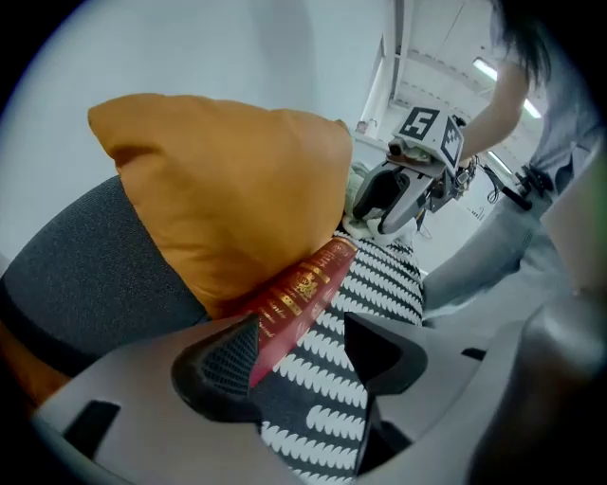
Input: The point at (317, 220) or the point at (228, 264): which one is nearer the camera? Answer in a sentence.
Output: It looks like the point at (228, 264) is nearer.
Input: The point at (229, 303) or the point at (398, 291): which one is nearer the camera? Answer in a sentence.
Output: It looks like the point at (229, 303) is nearer.
Input: The point at (411, 298) or the point at (291, 278): which one is nearer the camera? Answer in a sentence.
Output: It looks like the point at (291, 278) is nearer.
Input: Depth to the point at (400, 218), please. Answer in a sentence.
Output: It's about 16.0 centimeters away.
